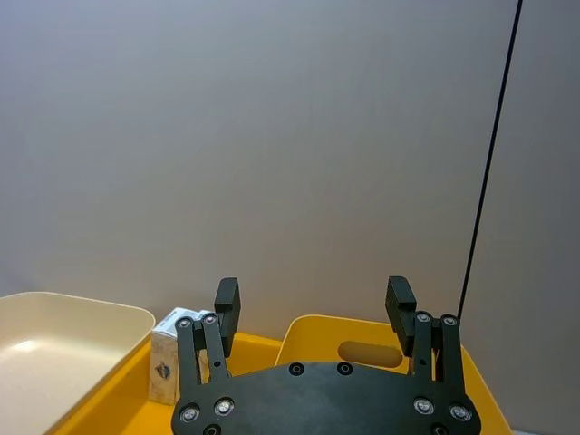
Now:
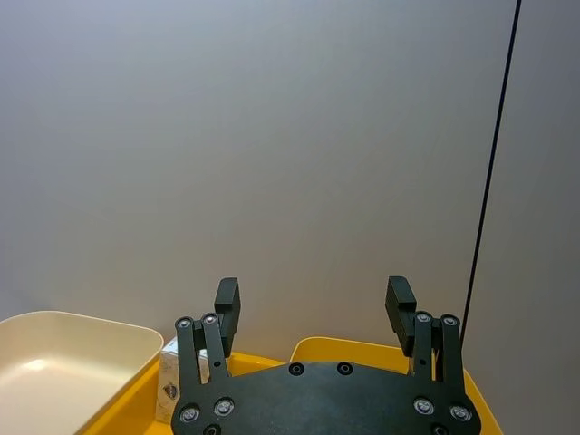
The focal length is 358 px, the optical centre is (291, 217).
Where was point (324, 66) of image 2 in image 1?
[320, 30]
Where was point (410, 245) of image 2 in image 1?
[408, 220]
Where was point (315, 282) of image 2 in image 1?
[311, 259]
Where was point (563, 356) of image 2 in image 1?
[561, 332]
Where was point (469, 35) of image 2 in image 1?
out of view
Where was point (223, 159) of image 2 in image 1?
[213, 131]
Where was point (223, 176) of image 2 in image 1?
[213, 149]
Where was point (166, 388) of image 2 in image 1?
[158, 368]
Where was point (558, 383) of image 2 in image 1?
[555, 359]
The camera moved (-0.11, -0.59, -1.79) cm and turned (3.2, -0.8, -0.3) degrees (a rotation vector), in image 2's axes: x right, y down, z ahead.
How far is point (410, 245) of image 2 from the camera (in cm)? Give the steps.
In image 1: (408, 220)
Lens distortion: small
With the camera's turn undone = (408, 220) rotated by (-3.2, 0.8, 0.3) degrees = (414, 241)
Parallax in x = 414 − 410 = 4 px, too small to triangulate
Estimated depth ≈ 42.9 cm
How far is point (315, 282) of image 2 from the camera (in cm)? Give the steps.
In image 1: (311, 259)
Lens distortion: small
With the camera's turn undone = (311, 259) rotated by (-3.2, 0.8, 0.3) degrees = (316, 280)
Parallax in y = 280 − 282 = -2 px, too small to triangulate
Estimated depth ≈ 46.0 cm
